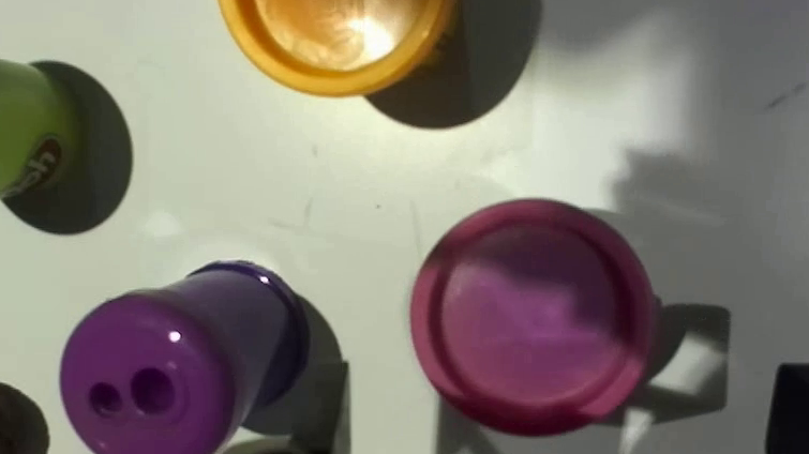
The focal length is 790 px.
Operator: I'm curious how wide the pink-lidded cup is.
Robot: around 5.1 centimetres
